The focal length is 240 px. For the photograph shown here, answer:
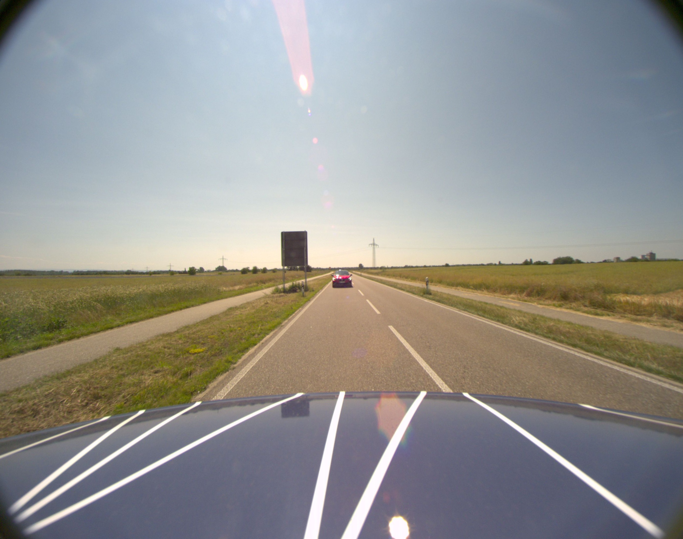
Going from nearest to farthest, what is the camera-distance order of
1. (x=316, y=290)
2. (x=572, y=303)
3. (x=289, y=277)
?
(x=572, y=303) → (x=316, y=290) → (x=289, y=277)

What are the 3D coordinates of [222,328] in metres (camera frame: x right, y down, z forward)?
(-3.78, 1.79, 7.56)

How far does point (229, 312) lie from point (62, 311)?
18.8 feet

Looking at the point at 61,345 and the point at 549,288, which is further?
the point at 549,288

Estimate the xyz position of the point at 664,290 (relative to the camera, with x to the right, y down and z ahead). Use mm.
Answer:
(22319, 1277, 16627)

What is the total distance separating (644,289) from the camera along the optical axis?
588 inches

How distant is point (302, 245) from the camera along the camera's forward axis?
67.8 ft

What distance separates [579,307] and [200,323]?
1691cm

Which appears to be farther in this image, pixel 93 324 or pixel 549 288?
pixel 549 288

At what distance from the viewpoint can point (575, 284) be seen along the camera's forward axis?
42.7 feet

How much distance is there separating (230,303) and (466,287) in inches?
813

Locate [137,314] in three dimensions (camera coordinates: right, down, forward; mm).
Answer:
(-9315, 1945, 10895)

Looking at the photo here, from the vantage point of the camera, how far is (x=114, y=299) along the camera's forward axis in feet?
35.9

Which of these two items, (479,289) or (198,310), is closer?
(198,310)

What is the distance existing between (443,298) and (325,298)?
22.9ft

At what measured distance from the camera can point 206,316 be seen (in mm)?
10892

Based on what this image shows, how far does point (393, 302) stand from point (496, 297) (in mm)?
8828

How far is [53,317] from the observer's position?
848 cm

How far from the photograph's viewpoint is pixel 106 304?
10.9 metres

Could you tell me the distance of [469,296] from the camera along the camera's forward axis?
17002 millimetres

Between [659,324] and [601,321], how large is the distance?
55.3 inches

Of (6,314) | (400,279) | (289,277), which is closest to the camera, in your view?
(6,314)

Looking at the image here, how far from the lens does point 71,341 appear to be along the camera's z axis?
23.8ft
